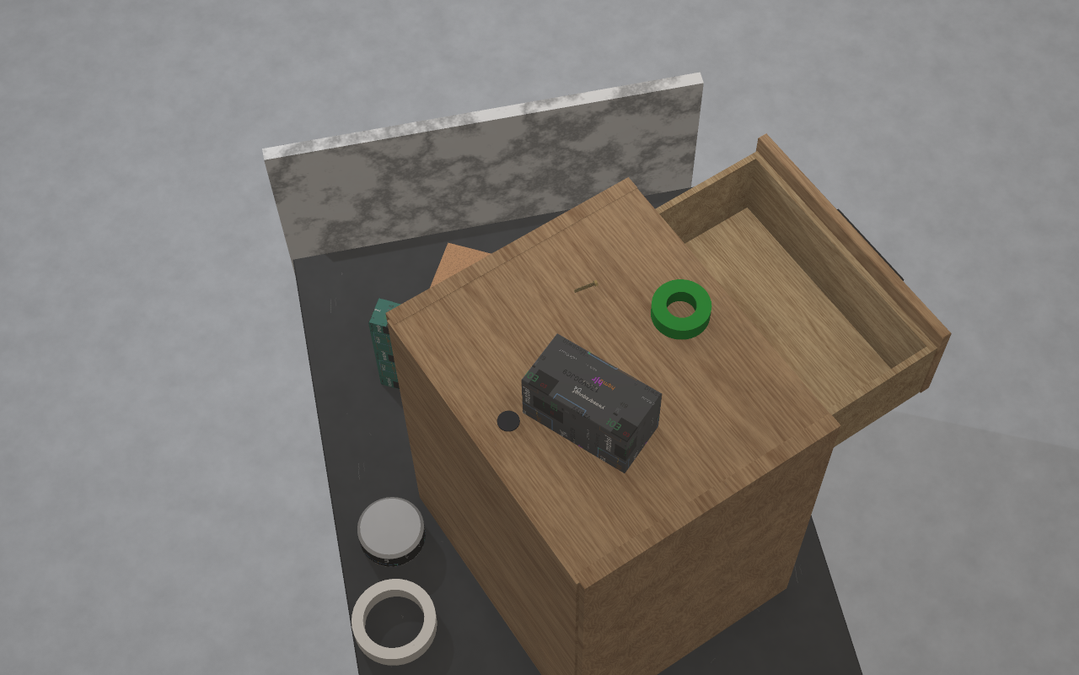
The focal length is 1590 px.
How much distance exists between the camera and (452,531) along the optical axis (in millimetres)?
1998

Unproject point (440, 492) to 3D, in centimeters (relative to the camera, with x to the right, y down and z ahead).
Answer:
(-12.0, 18.8, 193.2)

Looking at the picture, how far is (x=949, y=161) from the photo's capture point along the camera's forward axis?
10.601 feet

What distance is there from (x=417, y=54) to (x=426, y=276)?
124.9 cm

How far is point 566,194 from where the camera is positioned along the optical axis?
2424 millimetres

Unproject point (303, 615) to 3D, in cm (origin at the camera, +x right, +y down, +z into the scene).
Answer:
(-40.8, 48.1, 276.3)

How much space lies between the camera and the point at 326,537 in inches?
111.61

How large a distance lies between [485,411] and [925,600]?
4.566ft

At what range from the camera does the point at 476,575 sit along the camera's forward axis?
2.008 meters

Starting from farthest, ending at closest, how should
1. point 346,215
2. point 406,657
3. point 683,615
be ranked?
point 346,215 > point 406,657 > point 683,615

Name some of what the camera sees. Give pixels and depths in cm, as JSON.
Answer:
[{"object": "box", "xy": [591, 402], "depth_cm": 155.9}]

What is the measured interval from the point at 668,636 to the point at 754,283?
1.395 ft

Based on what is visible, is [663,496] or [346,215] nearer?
[663,496]

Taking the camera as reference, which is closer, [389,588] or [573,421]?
[573,421]

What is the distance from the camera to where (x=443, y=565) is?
2.035 metres

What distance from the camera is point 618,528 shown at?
1.570 meters

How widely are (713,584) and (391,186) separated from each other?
0.827 meters

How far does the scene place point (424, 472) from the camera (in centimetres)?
196.1
